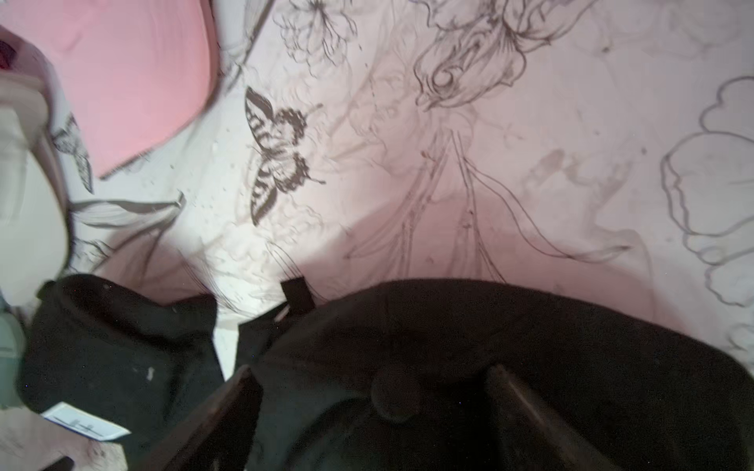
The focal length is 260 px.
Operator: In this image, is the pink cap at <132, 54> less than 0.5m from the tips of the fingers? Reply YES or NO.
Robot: YES
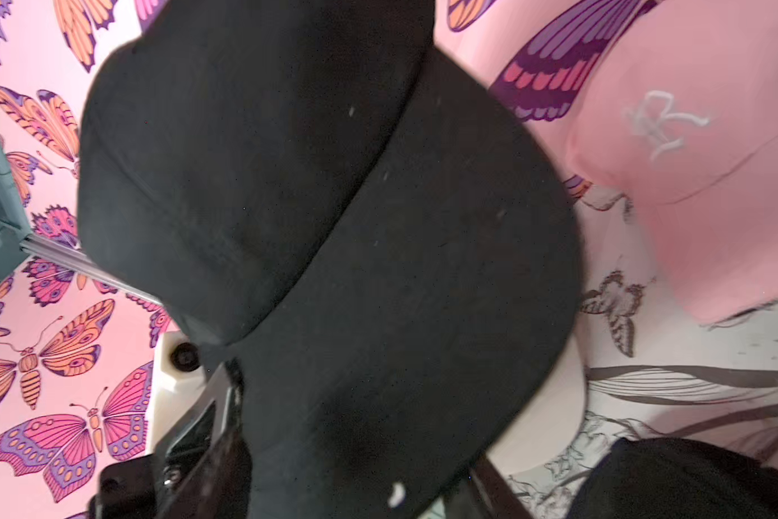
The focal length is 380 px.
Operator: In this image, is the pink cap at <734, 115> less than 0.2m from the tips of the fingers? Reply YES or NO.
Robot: NO
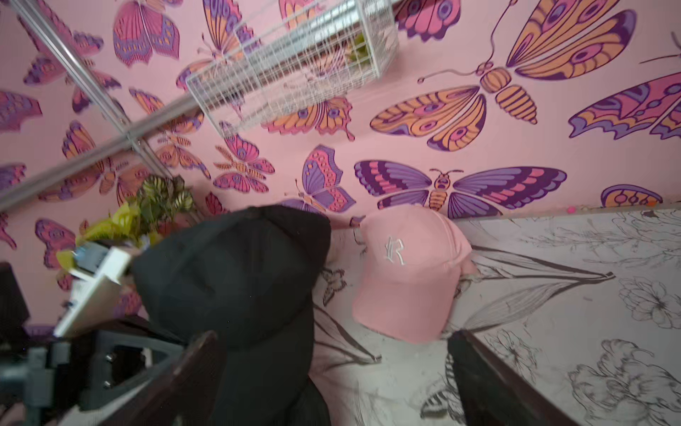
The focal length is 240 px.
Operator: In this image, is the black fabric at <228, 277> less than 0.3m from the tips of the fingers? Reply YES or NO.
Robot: YES
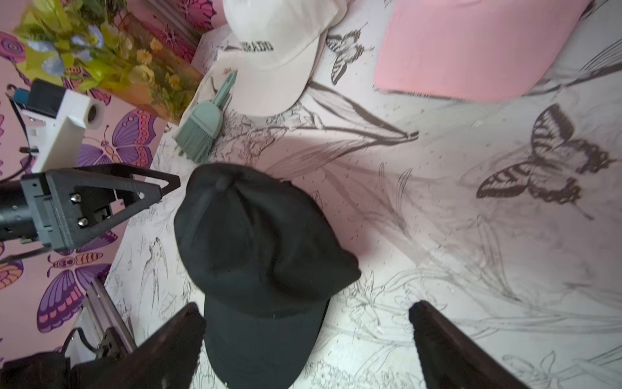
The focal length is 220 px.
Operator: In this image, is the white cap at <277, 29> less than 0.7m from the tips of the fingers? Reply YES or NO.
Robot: YES
